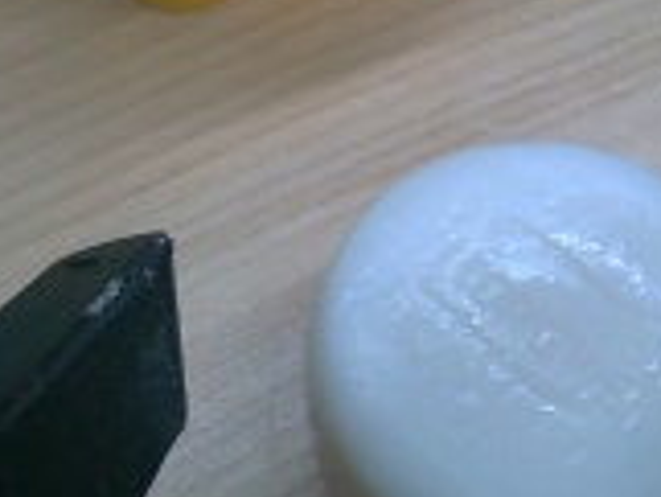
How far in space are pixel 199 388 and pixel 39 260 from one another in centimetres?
3.9

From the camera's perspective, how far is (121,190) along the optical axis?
0.170 m

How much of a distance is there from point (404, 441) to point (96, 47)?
4.76 inches

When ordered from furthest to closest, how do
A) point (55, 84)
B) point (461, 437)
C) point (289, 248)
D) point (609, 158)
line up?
point (55, 84) > point (289, 248) > point (609, 158) > point (461, 437)

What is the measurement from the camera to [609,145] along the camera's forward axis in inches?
6.66

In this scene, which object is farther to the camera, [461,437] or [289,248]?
[289,248]

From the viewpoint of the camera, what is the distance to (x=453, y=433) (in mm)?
105

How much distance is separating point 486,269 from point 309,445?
45 mm

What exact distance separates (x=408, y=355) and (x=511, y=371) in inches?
0.51

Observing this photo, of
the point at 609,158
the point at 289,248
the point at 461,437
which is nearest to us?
the point at 461,437

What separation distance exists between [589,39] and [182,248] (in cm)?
9.5

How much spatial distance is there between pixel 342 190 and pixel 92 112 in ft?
0.174

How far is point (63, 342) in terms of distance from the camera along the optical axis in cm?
7.5

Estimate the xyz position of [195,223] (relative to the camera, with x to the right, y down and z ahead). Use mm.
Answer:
(-24, -5, 165)

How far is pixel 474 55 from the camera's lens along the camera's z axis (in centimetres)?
18.4

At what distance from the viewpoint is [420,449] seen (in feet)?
0.345

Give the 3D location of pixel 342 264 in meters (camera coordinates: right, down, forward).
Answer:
(0.002, 0.002, 0.120)

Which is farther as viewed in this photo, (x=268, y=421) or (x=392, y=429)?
(x=268, y=421)

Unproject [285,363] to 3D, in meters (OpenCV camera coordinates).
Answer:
(-0.007, 0.019, 0.150)

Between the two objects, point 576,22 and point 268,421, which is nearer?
point 268,421

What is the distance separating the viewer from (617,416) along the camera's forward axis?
10.5cm

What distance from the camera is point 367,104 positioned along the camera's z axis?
0.178 meters

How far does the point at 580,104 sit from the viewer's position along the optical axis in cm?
17.5
